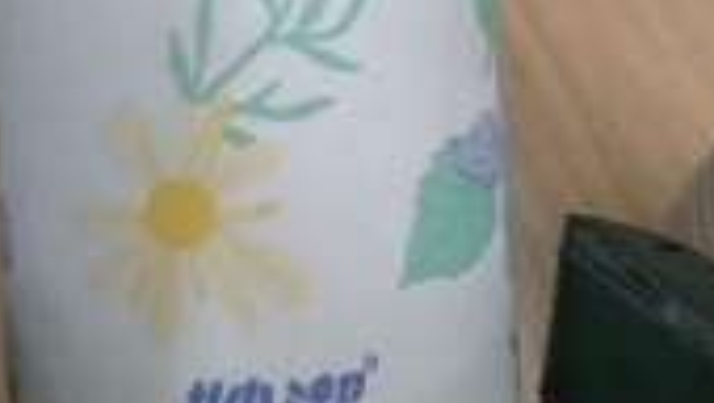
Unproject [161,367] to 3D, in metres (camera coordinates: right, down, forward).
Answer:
(-0.021, 0.018, 0.097)

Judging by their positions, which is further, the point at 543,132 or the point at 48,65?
the point at 543,132

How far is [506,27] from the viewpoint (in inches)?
11.17

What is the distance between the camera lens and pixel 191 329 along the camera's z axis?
0.318ft

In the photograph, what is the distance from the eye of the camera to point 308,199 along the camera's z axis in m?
0.089

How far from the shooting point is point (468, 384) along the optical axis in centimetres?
10.8

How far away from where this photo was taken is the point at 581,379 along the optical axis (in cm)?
9.9

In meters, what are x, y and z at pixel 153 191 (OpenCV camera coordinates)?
(-0.022, -0.001, 0.096)

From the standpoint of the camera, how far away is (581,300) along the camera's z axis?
0.098 metres

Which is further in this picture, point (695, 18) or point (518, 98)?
point (695, 18)

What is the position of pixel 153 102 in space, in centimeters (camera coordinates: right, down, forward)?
(-2.2, -1.1, 9.6)

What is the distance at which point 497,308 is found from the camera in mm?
104

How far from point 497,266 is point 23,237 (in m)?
0.052

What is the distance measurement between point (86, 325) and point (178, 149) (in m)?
0.023

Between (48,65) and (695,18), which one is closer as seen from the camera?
(48,65)

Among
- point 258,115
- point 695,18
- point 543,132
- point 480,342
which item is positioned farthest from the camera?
point 695,18

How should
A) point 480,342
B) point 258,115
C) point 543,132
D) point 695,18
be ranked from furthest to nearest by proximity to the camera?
1. point 695,18
2. point 543,132
3. point 480,342
4. point 258,115

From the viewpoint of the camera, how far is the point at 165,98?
96 millimetres

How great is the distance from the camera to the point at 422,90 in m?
0.103

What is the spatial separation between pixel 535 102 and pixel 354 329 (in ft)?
0.586

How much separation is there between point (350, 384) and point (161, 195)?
29mm

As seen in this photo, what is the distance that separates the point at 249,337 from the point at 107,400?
1.8 centimetres
